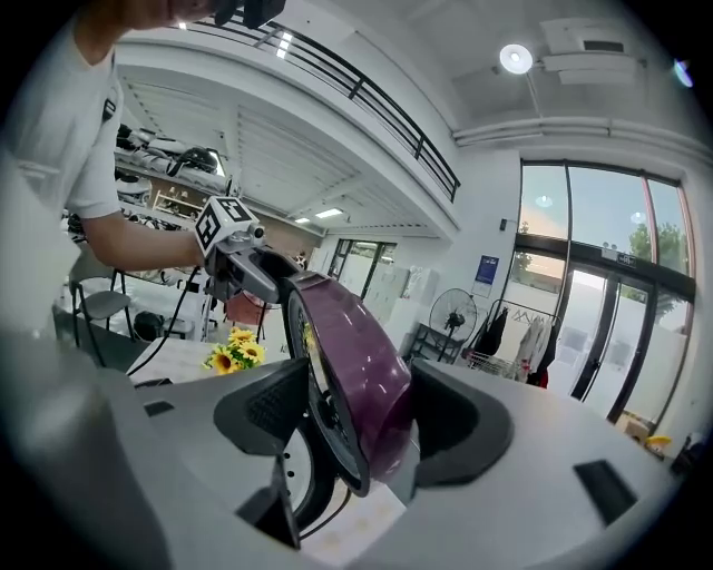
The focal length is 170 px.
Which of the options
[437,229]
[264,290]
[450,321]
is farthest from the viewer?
[437,229]

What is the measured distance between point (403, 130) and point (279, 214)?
15.579 ft

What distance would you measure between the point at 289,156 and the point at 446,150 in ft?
10.151

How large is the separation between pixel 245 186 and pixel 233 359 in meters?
5.667

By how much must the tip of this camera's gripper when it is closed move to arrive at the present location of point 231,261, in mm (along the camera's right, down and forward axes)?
(-168, -79, 95)

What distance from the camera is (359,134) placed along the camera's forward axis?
57.71 inches

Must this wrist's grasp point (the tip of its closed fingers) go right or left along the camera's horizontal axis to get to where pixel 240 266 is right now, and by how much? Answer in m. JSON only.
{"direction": "left", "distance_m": 0.150}

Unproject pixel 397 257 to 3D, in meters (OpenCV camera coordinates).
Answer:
(0.964, -0.539, 3.986)

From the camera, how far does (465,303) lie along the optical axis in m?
2.524

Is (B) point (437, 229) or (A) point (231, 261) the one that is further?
(B) point (437, 229)

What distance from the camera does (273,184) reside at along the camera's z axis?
361.5 cm

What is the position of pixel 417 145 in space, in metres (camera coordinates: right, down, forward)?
(0.978, -2.200, 2.235)

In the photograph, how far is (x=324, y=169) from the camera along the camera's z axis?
8.110ft

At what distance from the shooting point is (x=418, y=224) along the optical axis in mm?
3560

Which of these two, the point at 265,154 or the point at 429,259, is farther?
the point at 429,259

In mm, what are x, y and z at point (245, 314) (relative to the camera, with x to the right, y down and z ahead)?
(-1574, 488, 2108)

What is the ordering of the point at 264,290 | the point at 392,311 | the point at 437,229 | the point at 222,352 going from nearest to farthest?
the point at 264,290
the point at 222,352
the point at 437,229
the point at 392,311

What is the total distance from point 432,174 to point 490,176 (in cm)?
132.0

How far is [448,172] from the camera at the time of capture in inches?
108.23

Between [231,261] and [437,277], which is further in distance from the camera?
[437,277]

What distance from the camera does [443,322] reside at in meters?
2.714

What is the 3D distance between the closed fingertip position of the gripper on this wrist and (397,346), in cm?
305.8

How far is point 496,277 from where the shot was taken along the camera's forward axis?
225.6cm

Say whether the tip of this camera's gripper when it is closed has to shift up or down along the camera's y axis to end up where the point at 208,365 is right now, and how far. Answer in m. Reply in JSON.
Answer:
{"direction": "down", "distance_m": 0.222}

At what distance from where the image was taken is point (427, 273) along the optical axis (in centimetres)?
290.0

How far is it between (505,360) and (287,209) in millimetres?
6844

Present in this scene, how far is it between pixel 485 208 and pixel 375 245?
3083 mm
